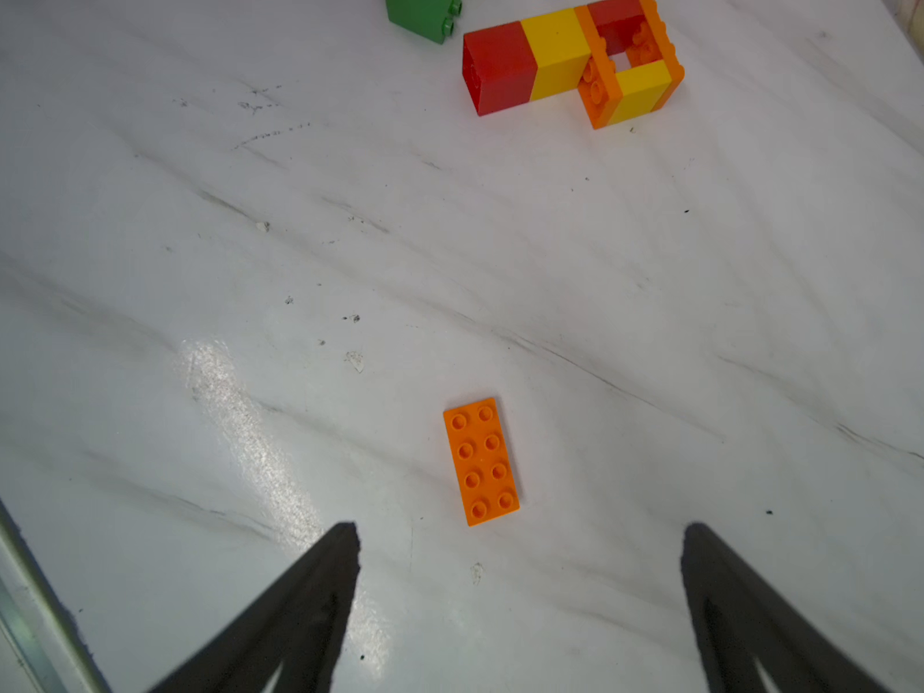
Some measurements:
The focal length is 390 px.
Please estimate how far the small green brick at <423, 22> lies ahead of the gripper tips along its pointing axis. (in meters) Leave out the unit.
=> 0.251
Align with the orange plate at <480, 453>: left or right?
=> left
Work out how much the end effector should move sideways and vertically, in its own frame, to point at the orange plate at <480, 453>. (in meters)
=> 0.025 left; 0.076 down
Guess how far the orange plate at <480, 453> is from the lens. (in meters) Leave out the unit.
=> 0.232
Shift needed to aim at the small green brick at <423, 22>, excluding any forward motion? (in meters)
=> 0.066 left; 0.144 up
